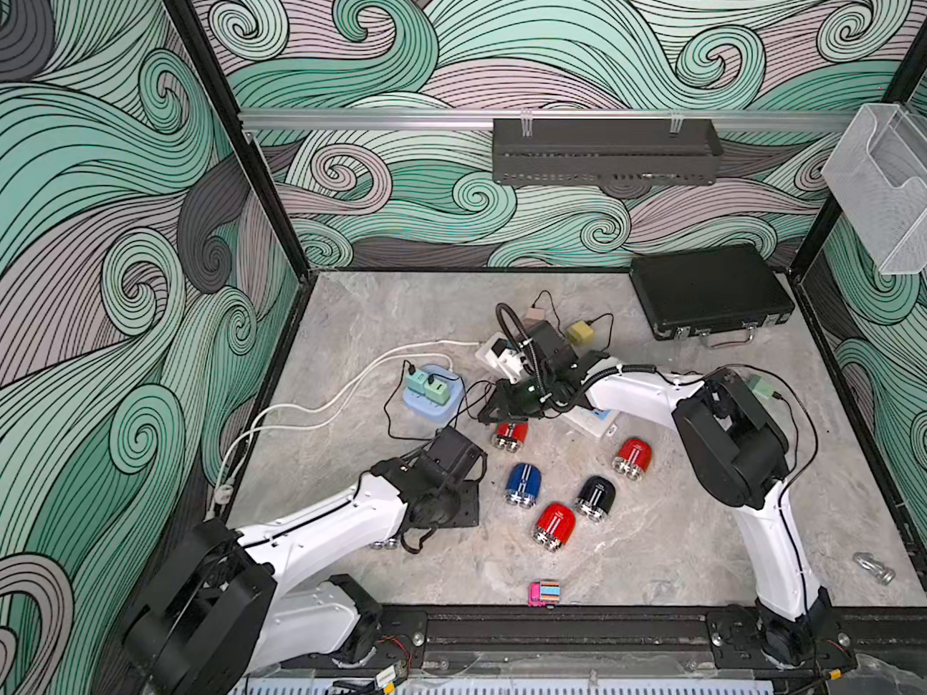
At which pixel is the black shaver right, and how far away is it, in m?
(596, 499), 0.855 m
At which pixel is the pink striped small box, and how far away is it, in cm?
(539, 595), 76.6 cm
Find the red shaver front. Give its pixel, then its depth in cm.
(556, 524), 82.9 cm
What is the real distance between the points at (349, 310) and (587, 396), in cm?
66.5
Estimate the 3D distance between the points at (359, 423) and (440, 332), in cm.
25.3
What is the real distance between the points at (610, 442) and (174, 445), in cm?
73.0
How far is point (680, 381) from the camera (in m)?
0.606
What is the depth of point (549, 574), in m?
0.817
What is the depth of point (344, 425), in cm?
98.0
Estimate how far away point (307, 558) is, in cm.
47.8
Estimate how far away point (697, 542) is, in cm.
84.3
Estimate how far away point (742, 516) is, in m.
0.585
